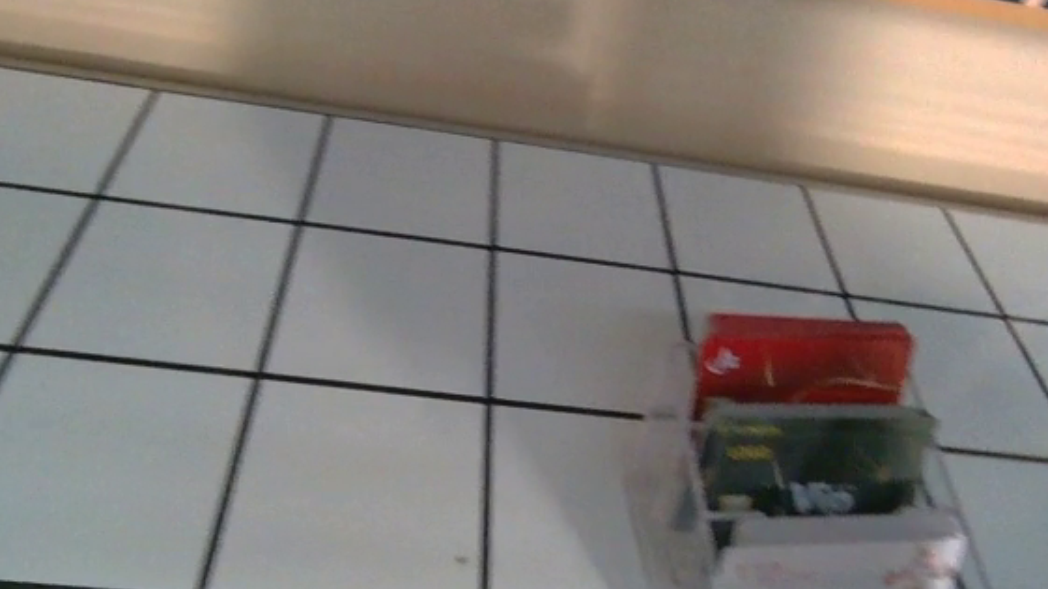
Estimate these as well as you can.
**Question:** How wide is the red card from the gripper's point of view? Roughly is fine.
**Answer:** About 0.03 metres, judging by the image.

